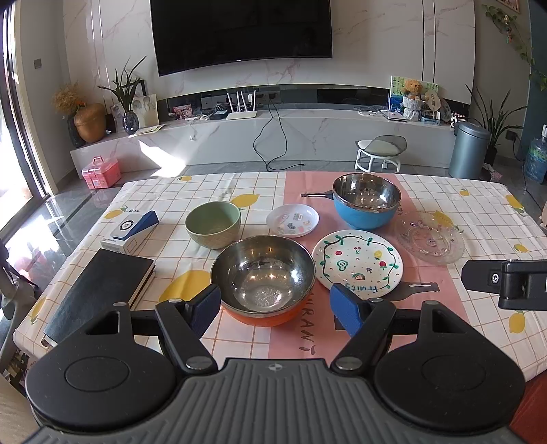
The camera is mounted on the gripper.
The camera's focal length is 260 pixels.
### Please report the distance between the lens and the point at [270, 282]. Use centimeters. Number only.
33.5

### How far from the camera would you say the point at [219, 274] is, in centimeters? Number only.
31.3

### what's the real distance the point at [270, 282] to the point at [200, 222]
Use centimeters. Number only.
19.4

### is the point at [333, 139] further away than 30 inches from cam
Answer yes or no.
Yes.

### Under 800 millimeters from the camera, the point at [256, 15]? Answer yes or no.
No.

